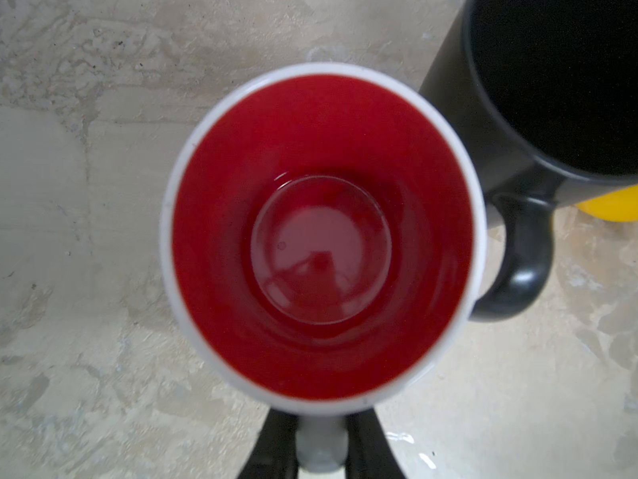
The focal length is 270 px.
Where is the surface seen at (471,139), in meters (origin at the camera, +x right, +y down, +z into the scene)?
(0.050, -0.031, 0.086)

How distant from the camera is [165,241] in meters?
0.070

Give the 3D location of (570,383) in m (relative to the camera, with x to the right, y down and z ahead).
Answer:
(0.147, 0.078, 0.154)

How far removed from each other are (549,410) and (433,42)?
9.20 inches

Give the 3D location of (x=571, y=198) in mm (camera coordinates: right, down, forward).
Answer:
(82, -13, 84)

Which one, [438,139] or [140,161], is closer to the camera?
[438,139]

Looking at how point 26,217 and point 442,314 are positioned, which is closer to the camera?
point 442,314

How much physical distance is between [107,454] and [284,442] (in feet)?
0.506

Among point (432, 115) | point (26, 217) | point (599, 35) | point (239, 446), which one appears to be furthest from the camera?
point (26, 217)

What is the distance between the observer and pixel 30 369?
16.0cm

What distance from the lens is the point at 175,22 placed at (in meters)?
0.193

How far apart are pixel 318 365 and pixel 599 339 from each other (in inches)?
7.26

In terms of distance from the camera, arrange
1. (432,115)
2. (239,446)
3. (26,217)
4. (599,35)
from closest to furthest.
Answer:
(432,115) → (599,35) → (239,446) → (26,217)

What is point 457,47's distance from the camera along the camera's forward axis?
80 millimetres

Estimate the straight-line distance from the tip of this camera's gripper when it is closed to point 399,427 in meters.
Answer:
0.087

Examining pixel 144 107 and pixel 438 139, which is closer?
pixel 438 139

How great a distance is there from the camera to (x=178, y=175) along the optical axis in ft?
0.236

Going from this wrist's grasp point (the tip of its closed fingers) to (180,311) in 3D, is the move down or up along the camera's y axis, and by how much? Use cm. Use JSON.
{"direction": "up", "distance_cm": 3.2}

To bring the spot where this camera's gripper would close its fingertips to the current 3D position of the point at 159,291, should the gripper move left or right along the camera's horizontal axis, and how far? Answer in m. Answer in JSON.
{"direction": "left", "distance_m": 0.098}

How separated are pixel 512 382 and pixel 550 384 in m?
0.022

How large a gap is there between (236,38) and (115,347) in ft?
0.669

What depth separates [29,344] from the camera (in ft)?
0.531

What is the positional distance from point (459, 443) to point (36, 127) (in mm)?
321

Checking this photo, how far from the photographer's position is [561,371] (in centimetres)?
15.5

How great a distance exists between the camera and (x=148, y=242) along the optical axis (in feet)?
0.556

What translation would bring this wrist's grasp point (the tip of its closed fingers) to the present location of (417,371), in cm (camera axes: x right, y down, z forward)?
(2.2, -1.8, -3.1)

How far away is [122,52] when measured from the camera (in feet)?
0.622
